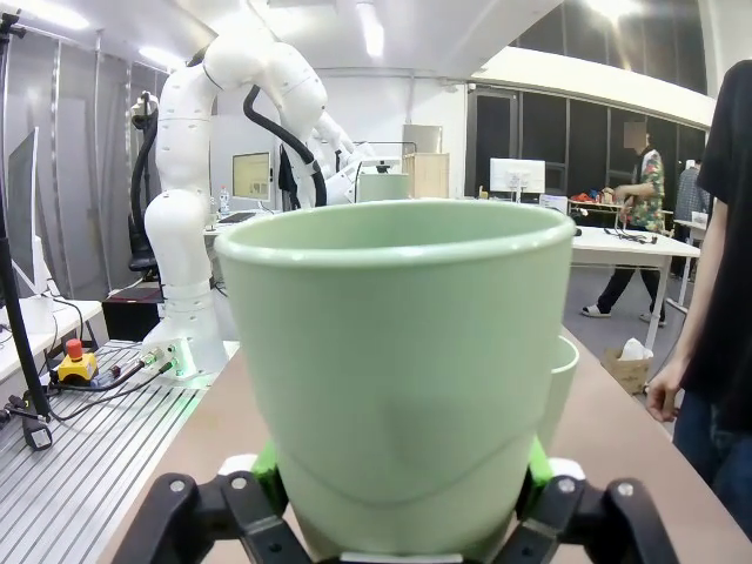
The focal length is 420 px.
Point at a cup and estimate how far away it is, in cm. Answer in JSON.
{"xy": [395, 323], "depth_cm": 6.2}
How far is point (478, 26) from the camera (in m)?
3.232
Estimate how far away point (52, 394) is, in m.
0.745
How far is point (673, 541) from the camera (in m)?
0.266
